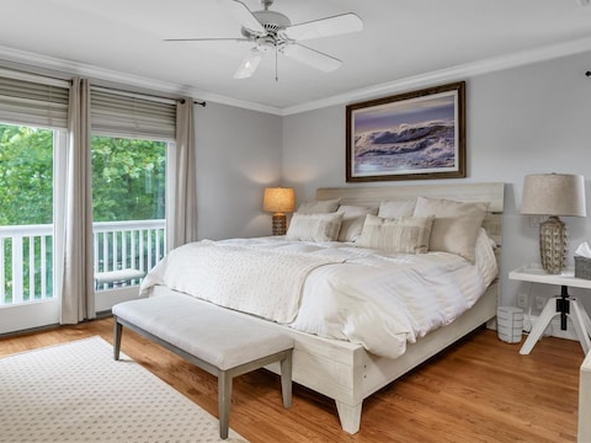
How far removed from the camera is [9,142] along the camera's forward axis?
11.5 ft

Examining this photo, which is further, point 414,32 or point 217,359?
point 414,32

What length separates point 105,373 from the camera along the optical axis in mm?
2682

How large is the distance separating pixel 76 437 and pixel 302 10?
2.68 metres

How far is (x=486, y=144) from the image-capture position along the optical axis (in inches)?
152

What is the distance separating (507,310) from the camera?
3.38m

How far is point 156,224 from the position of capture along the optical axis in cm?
447

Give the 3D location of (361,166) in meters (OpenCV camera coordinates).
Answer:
(0.73, -0.61, 4.76)

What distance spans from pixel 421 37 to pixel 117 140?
291 cm

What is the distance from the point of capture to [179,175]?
4.42m

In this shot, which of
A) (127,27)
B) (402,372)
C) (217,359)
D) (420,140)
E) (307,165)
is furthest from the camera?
(307,165)

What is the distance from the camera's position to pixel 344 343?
6.91 ft

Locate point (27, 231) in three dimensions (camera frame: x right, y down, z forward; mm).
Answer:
(-2366, 93, 3661)

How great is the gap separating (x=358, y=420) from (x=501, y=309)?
1.91 metres

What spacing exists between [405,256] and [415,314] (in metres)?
0.73

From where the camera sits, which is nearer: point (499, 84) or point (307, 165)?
point (499, 84)

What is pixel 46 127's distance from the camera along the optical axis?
3.55 m

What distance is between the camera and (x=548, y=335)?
3.55m

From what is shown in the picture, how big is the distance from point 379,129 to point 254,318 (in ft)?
9.07

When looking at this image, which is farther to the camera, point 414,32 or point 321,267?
point 414,32

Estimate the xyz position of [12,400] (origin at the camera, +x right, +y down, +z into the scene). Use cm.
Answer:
(-157, 99, 229)

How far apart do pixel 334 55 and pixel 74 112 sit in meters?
2.29

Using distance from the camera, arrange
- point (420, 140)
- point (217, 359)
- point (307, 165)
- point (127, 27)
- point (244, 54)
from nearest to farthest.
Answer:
point (217, 359) < point (127, 27) < point (244, 54) < point (420, 140) < point (307, 165)
